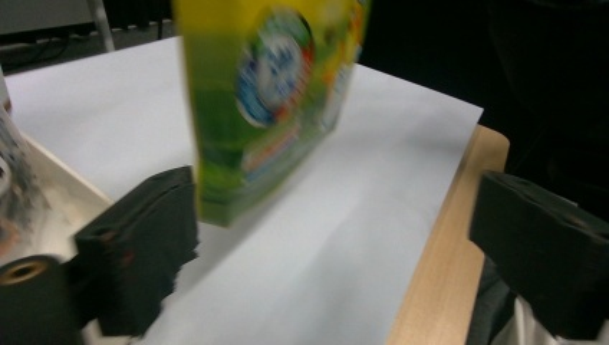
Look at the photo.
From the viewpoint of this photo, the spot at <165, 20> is 217.2 cm away.
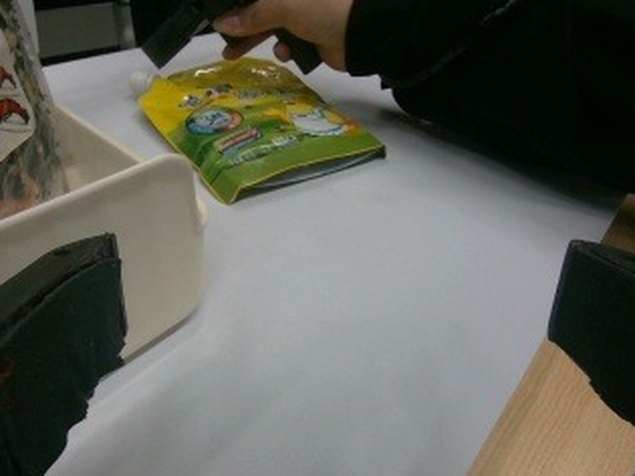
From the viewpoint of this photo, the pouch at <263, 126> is 31.6 cm away.
